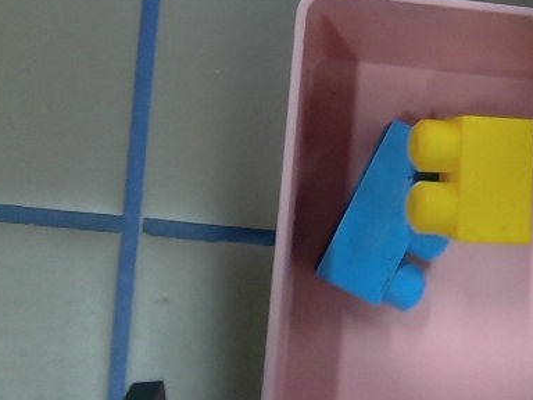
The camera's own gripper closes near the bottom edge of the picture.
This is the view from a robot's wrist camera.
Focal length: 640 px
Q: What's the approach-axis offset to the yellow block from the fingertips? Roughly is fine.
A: The approach-axis offset between the TCP and the yellow block is 159 mm.
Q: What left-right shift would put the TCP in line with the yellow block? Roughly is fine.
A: Measured sideways from the fingers, the position of the yellow block is 68 mm right.
